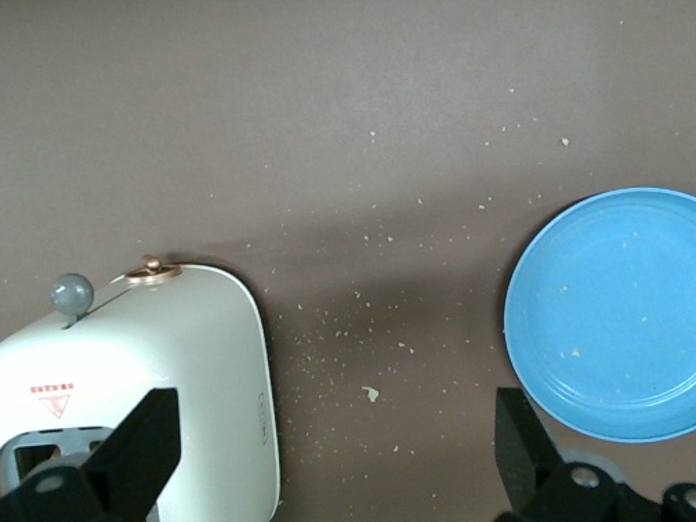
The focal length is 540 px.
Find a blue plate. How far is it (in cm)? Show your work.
Location: (640, 308)
Edge pixels: (639, 188), (639, 441)
Apparent span = 441 - 188 = 253 px
Physical span: about 19.7 cm
Depth = focal length * physical span / apparent span = 540 * 19.7 / 253 = 42.0 cm
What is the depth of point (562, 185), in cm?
41.7
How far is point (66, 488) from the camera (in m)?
0.102
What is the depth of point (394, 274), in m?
0.428
